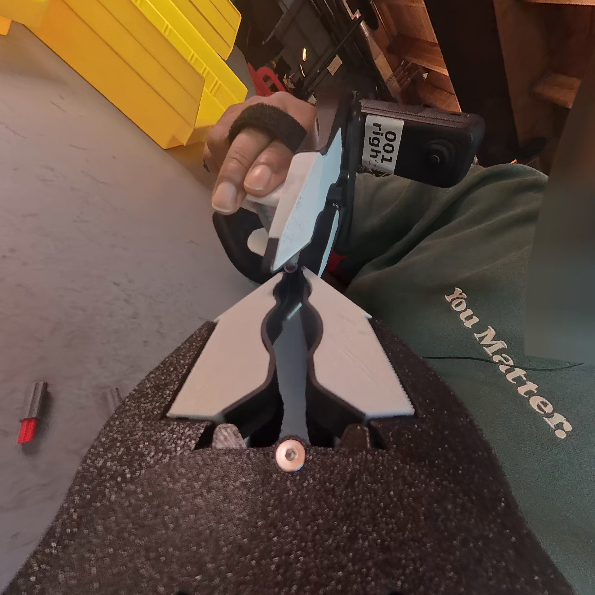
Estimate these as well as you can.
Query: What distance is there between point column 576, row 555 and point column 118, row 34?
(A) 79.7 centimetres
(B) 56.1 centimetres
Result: (B) 56.1 centimetres
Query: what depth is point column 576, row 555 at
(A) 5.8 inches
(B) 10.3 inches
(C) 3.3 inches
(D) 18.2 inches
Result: (A) 5.8 inches
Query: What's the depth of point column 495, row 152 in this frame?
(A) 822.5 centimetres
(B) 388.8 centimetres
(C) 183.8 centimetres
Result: (B) 388.8 centimetres
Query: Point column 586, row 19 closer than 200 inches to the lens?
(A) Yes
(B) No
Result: (A) Yes
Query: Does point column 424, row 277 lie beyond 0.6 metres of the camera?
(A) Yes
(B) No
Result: (B) No
